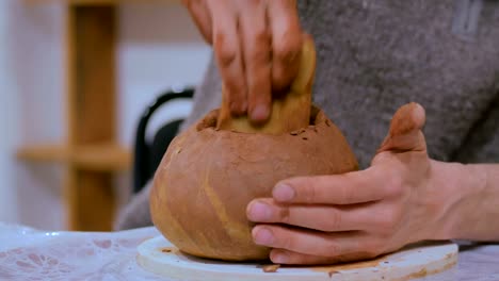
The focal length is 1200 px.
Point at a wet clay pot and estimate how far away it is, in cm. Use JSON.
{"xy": [240, 170], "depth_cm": 94.3}
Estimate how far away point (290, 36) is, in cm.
95.3
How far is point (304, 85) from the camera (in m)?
0.987
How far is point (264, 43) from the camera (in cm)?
95.9
